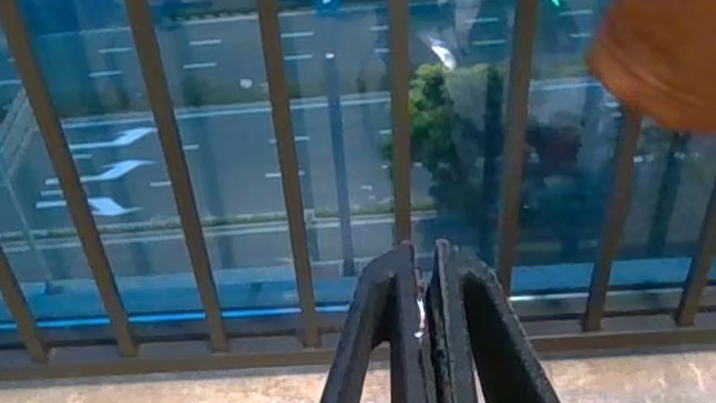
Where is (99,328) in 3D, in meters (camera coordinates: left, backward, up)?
(0.382, -1.209, -0.185)

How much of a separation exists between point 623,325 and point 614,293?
0.157 feet

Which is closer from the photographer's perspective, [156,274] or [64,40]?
[64,40]

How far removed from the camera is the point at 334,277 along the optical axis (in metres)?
1.158

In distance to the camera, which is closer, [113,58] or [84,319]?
[113,58]

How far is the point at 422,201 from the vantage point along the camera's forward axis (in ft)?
3.537

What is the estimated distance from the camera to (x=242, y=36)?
922 millimetres

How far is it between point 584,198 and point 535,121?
0.146 meters

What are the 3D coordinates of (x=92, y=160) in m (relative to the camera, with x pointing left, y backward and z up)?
(0.323, -1.021, 0.049)

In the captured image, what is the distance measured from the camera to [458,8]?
2.992 feet

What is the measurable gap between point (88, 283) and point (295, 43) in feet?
1.564

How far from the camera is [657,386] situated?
1159mm

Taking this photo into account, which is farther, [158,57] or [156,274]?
[156,274]

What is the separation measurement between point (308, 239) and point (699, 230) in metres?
0.518

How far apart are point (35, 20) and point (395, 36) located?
1.241ft

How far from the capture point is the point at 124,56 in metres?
0.933

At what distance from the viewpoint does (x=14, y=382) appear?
1.213 meters

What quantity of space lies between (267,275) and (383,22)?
1.333ft

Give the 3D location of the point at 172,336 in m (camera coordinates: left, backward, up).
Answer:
(0.274, -1.207, -0.196)

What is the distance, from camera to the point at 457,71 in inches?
37.79

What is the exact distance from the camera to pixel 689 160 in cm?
105.0
